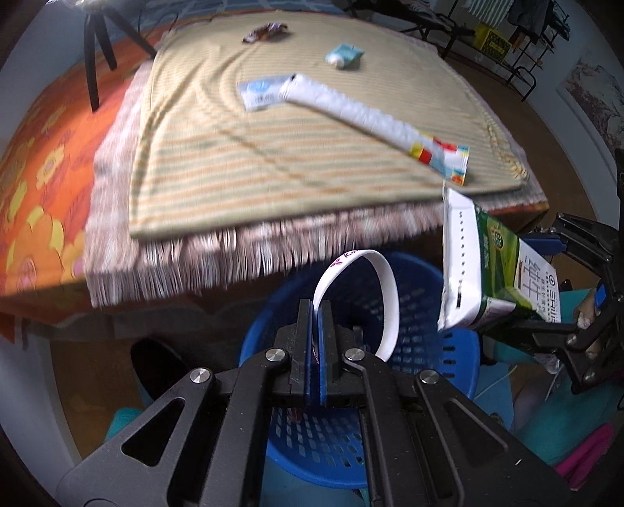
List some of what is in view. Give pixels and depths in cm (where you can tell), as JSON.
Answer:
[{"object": "white band", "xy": [362, 288]}, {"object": "blue basket", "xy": [413, 307], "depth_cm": 29.9}]

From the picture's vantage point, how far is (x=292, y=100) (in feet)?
0.66

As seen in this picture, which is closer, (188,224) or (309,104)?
(188,224)

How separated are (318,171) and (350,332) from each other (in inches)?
5.14

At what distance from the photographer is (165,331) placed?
398 mm

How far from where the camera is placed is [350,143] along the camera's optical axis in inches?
7.96

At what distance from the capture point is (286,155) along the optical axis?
0.18m

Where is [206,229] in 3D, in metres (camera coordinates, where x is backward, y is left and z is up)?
(-0.153, 0.073, 0.012)

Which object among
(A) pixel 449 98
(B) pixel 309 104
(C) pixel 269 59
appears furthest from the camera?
(A) pixel 449 98

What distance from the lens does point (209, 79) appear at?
205mm

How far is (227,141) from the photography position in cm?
18.0

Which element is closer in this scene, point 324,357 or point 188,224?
point 324,357

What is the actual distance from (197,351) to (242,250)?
0.37 meters

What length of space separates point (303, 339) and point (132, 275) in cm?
13.7

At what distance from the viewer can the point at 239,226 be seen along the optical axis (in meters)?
0.16

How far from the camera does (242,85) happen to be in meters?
0.21

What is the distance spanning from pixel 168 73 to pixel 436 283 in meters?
0.41

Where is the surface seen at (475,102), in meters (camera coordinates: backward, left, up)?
(-0.333, -0.325, 0.287)
